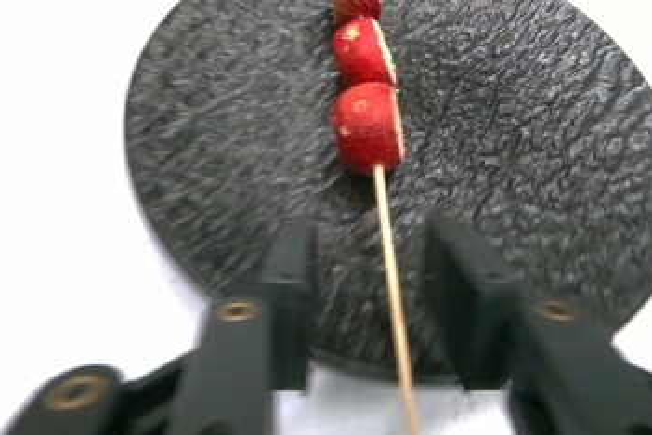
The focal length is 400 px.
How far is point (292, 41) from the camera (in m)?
0.17
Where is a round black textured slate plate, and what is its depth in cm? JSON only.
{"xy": [543, 160], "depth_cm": 15.8}
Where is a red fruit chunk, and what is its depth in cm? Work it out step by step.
Pixel: (368, 129)
Endpoints: (337, 134), (399, 123)
Size in pixels = √((399 − 337)² + (134 − 123)²) = 63 px
Physical size ≈ 2.0 cm
Depth = focal length × physical size ÷ size in pixels = 400 × 2.0 ÷ 63 = 12.7 cm
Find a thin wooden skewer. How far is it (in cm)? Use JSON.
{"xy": [404, 335], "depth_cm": 11.2}
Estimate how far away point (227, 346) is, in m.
0.06
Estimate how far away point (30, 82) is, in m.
0.17
